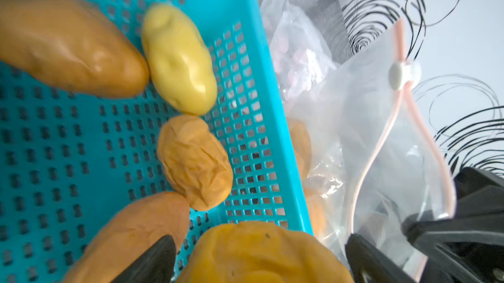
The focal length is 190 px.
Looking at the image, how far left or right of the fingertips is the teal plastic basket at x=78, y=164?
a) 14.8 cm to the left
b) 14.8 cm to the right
a)
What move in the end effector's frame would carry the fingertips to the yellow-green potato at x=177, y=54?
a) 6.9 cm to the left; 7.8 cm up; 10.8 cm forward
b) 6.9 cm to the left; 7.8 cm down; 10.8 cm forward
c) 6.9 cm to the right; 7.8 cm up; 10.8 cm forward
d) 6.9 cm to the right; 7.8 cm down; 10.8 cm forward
a)
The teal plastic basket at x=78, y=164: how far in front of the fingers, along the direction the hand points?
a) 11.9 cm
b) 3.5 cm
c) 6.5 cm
c)
